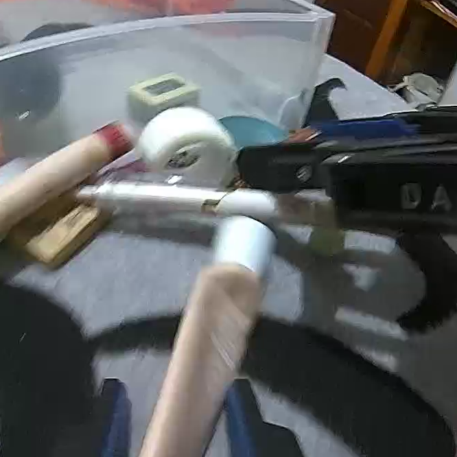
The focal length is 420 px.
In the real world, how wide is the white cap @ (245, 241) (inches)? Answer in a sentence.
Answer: The breadth of the white cap @ (245, 241) is about 0.8 inches.
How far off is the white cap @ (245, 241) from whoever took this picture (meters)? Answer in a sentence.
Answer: From where the picture was taken, the white cap @ (245, 241) is about 0.138 meters away.
